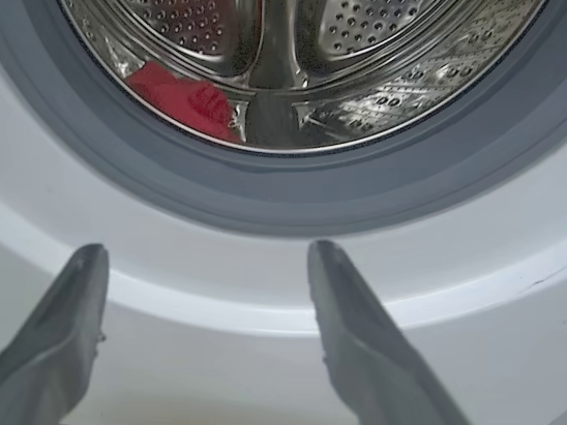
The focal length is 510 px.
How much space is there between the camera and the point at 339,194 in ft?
1.095

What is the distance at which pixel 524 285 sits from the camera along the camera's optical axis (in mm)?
352

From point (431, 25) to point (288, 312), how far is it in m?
0.423

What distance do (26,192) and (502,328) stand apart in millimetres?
337

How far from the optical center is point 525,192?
32.8cm

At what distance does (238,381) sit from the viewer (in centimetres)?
41.9

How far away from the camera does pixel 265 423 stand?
1.527ft

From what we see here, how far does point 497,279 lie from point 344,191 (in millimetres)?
122

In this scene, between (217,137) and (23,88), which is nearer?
(23,88)

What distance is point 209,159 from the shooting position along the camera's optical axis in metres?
0.359

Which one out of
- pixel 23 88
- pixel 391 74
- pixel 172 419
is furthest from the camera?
pixel 391 74

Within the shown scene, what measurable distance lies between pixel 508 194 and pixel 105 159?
0.807ft

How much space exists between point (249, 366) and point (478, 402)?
0.193 metres

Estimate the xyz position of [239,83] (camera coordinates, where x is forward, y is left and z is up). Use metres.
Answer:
(0.688, 0.060, 0.172)

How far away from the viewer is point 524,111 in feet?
0.976

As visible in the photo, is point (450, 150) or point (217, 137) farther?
point (217, 137)

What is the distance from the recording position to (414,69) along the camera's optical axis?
2.067 feet

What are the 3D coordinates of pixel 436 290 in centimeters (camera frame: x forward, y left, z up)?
(37.5, -10.6, -5.5)

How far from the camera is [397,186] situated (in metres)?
0.324

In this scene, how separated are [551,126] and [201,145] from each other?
0.223 meters

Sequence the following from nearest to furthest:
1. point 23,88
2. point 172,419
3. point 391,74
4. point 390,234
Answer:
point 23,88
point 390,234
point 172,419
point 391,74

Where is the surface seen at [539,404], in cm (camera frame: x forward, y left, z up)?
(44.5, -21.1, -16.1)
